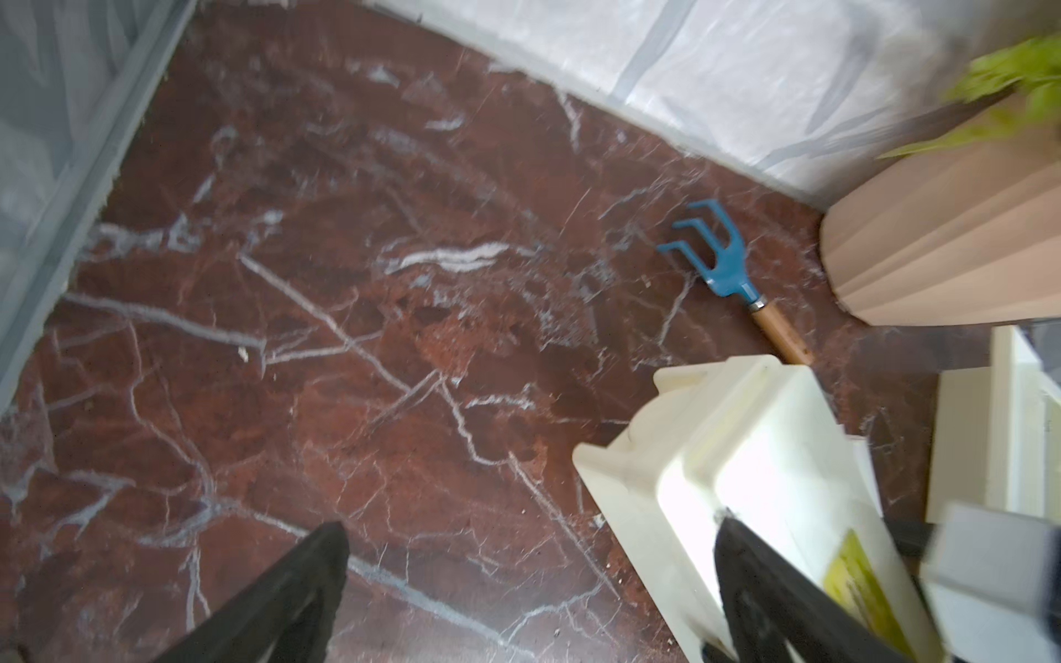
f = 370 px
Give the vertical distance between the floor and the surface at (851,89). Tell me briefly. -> The surface at (851,89) is 0.093 m above the floor.
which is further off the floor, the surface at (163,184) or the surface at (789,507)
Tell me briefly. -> The one that's higher is the surface at (789,507).
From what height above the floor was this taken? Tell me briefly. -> The lens's height over the floor is 0.285 m.
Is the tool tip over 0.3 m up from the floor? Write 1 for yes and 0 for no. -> 0.
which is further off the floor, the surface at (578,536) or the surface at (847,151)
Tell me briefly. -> The one that's higher is the surface at (847,151).
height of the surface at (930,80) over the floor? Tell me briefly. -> The surface at (930,80) is 0.128 m above the floor.
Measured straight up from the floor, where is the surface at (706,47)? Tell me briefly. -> The surface at (706,47) is 0.063 m above the floor.
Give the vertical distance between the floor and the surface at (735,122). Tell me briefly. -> Measured up from the floor, the surface at (735,122) is at 0.016 m.
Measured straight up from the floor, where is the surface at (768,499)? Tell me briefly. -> The surface at (768,499) is 0.170 m above the floor.
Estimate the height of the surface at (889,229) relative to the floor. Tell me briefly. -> The surface at (889,229) is 0.076 m above the floor.
